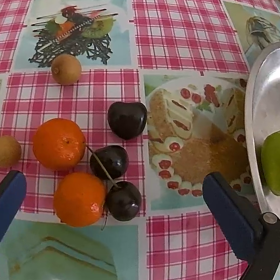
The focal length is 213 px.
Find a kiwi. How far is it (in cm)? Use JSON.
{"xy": [67, 69], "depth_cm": 15.9}
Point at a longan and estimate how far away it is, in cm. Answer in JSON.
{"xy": [5, 150], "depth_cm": 13.6}
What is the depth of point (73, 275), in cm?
11.8
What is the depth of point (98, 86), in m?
0.178
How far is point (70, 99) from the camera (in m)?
0.173
